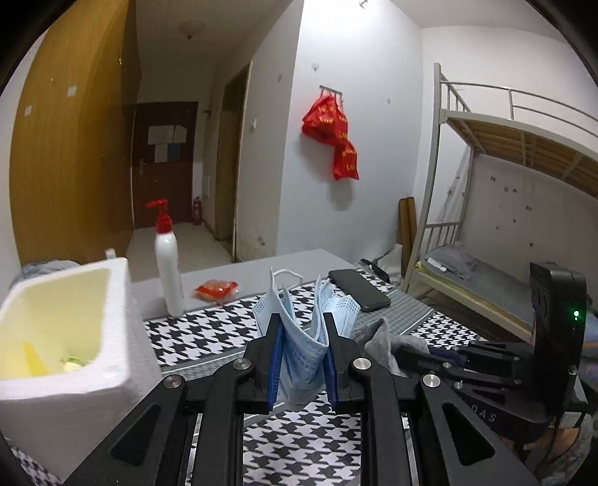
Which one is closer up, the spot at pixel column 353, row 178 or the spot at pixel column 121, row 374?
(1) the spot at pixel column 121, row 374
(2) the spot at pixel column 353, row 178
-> 1
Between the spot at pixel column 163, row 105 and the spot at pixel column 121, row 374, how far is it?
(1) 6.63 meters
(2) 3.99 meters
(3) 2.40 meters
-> 2
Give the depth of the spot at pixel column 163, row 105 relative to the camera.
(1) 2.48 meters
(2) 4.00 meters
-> 1
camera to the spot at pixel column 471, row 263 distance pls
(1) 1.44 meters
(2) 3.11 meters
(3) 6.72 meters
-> 1
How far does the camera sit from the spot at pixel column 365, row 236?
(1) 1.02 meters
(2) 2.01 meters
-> 2
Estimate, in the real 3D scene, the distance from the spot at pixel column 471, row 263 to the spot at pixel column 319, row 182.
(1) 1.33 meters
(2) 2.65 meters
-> 1
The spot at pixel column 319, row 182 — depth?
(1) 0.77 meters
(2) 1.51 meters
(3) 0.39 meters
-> 2
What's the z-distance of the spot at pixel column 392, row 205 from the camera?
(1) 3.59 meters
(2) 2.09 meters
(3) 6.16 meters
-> 2
